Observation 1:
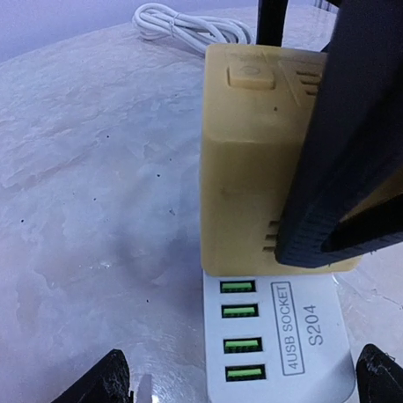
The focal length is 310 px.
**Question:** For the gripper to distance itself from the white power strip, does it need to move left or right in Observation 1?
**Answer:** left

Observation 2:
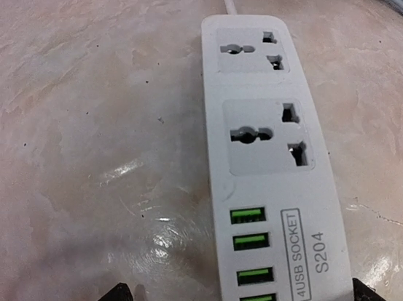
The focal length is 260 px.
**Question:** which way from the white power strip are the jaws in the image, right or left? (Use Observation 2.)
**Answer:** left

